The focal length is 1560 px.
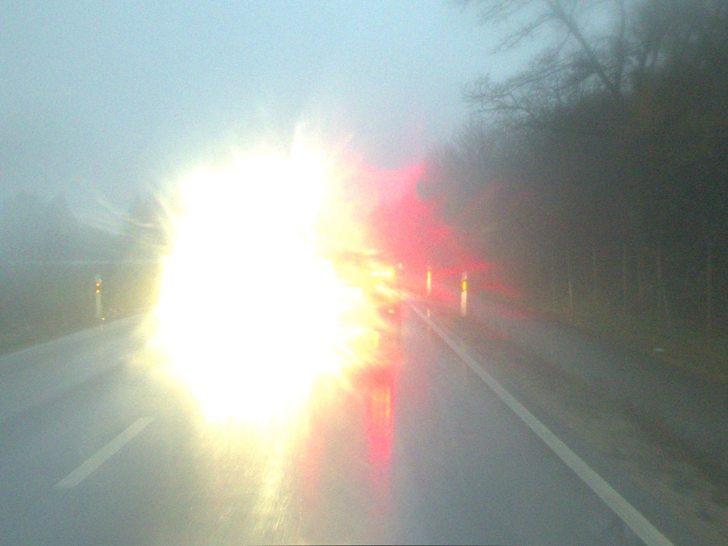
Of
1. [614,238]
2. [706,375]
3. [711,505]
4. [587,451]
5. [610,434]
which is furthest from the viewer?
[614,238]

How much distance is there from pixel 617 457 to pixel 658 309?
29.3 meters

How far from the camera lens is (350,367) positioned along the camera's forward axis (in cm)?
2393

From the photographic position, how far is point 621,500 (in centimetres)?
965

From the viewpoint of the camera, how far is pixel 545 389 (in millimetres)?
17927

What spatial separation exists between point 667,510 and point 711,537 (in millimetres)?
1049

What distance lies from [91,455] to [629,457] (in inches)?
163

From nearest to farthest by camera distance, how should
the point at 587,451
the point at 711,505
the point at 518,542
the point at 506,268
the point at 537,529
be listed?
the point at 518,542 → the point at 537,529 → the point at 711,505 → the point at 587,451 → the point at 506,268

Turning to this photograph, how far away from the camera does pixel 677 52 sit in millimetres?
26834

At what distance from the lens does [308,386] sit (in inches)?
939

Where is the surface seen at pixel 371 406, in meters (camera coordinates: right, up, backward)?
(0.11, -2.04, -23.84)

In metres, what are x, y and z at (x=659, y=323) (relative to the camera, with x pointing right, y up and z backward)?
(6.66, -1.14, -35.04)

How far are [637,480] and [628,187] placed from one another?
103ft

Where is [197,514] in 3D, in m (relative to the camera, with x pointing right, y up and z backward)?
(-0.96, -1.38, -8.96)

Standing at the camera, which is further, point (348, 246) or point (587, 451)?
point (348, 246)

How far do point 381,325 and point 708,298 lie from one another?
12141 mm

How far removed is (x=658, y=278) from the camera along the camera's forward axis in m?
41.2

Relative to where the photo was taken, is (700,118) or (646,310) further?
(646,310)

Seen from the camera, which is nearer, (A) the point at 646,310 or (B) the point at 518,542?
(B) the point at 518,542

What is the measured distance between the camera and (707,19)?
25.8 meters

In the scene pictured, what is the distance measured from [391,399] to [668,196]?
51.7 ft

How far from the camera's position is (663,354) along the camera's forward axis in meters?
26.1

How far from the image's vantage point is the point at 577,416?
50.0 ft
